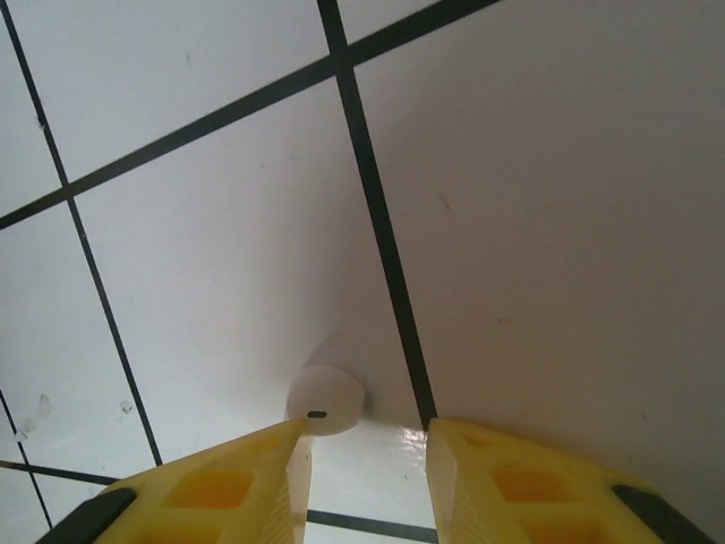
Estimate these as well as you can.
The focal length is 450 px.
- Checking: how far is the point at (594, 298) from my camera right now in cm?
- 7.1 centimetres
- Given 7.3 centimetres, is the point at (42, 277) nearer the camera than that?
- nope
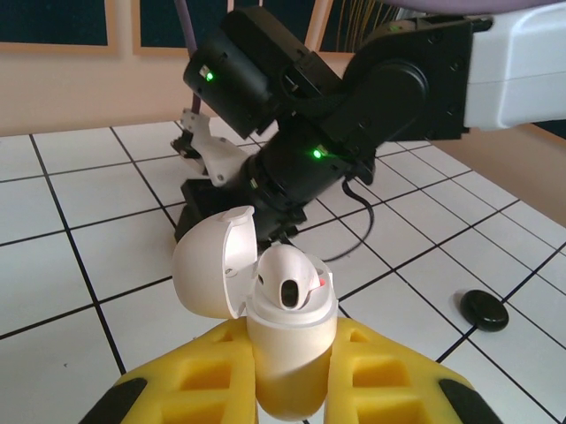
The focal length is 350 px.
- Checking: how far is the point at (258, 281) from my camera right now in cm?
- 7.9 centimetres
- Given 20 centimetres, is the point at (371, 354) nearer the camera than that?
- yep
